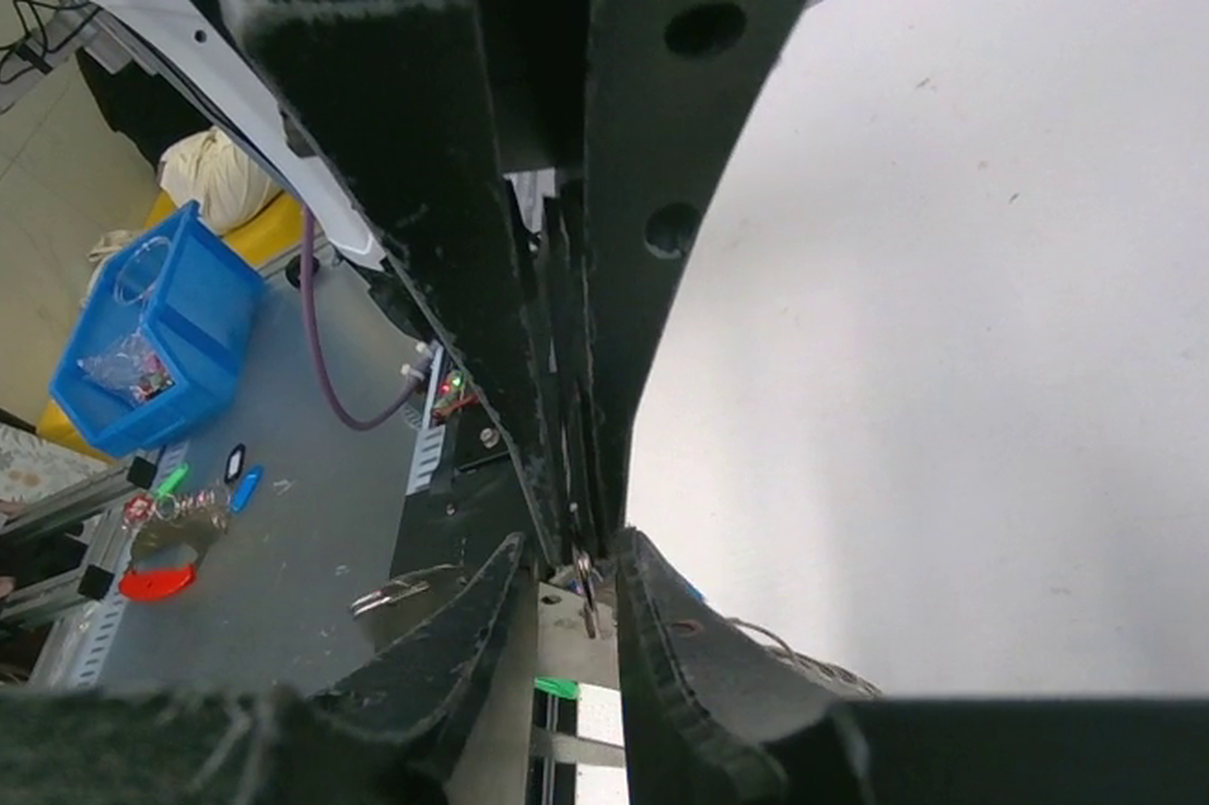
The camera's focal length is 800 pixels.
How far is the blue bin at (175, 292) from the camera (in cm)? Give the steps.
Actual size ~ 24.4 cm
Edges: (71, 417), (247, 263)
Size in the image = sqrt((247 - 71)**2 + (417 - 263)**2) = 234 px
Depth = focal length * actual size / size in the image = 800 * 24.4 / 234 = 83.4 cm
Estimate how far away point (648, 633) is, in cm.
9.6
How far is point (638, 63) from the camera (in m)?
0.081
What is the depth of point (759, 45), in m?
0.081
